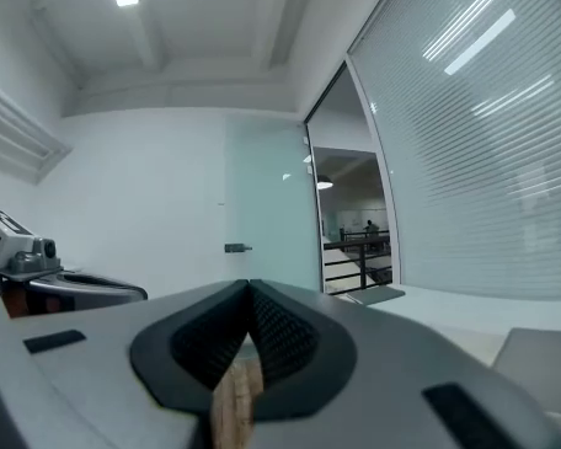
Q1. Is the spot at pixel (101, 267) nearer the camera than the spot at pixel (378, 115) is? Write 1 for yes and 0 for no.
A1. 0

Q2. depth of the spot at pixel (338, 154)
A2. About 2.25 m from the camera.

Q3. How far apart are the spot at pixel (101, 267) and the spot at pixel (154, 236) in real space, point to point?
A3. Just about 0.63 m.

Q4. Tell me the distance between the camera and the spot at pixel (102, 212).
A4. 1.25 m or so.

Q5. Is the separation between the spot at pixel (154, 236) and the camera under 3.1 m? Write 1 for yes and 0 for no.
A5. 1

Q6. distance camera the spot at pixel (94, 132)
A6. Its depth is about 1.20 m.

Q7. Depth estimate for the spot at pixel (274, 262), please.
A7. Depth: 1.62 m.

